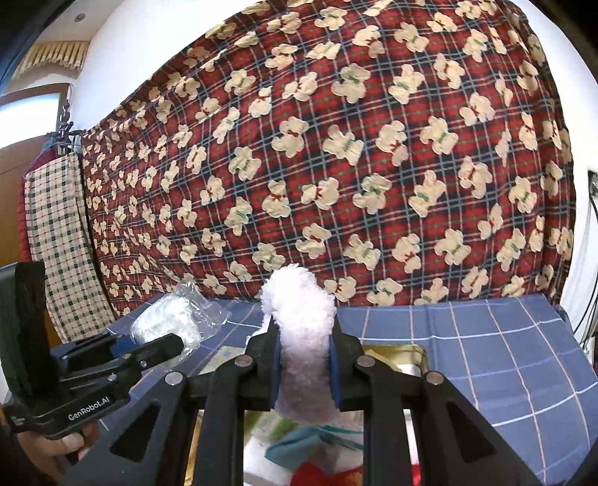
1. distance camera the spot at <140, 289>
I need it in inches. Answer in JSON.
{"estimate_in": 31}
2. distance camera the spot at <443, 301>
I need it in inches. Answer in JSON.
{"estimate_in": 16}
3. distance camera the spot at <400, 383>
I need it in inches. Answer in JSON.
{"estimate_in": 3}
